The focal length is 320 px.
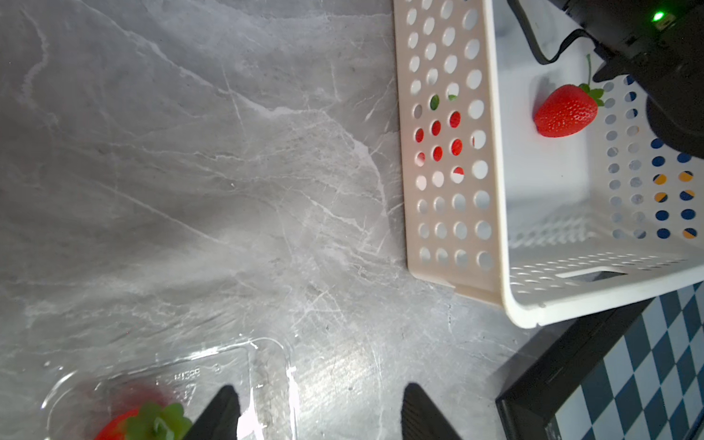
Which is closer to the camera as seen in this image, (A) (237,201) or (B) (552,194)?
(A) (237,201)

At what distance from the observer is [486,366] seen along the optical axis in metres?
0.265

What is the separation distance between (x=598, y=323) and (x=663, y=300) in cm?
7.4

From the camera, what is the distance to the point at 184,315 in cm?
15.8

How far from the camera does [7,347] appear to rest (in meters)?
0.124

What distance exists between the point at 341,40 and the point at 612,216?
1.006 feet

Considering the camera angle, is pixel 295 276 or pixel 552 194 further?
pixel 552 194

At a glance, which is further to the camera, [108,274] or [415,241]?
[415,241]

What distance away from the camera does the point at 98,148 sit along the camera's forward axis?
0.143 meters

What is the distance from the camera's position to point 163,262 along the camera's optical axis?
6.09 inches

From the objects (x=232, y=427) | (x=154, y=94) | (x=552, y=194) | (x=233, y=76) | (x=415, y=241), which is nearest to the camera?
(x=232, y=427)

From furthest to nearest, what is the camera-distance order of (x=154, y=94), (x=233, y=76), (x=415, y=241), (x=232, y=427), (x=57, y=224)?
1. (x=415, y=241)
2. (x=233, y=76)
3. (x=154, y=94)
4. (x=57, y=224)
5. (x=232, y=427)

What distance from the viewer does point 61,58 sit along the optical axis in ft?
0.450

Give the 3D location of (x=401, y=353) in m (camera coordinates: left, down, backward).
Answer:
(-0.033, 0.088, -0.224)

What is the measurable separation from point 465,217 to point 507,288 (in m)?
0.041

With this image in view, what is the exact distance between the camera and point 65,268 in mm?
135

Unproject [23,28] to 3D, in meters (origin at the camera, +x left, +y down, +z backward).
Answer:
(0.149, -0.081, -0.131)

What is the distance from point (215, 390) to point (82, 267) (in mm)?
88

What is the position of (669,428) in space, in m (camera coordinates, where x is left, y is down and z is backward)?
(-0.299, 0.186, -0.325)

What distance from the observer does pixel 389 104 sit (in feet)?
0.749

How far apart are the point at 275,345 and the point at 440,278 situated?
0.107 metres

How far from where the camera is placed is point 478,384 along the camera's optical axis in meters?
0.260

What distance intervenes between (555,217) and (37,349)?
384 mm
